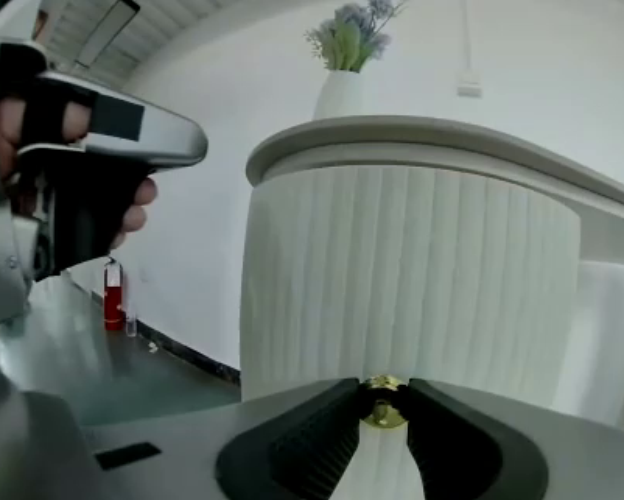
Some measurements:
Prompt: Is the gap between the camera and the small brass knob at (385, 408) smaller than 0.17 m?
Response: Yep

Prompt: I'd like to know which is nearer the camera: the surface at (357, 58) or the surface at (182, 279).
Response: surface at (357, 58)

Prompt: Say the depth of the surface at (207, 83). In m, please. Number only.
Response: 1.345

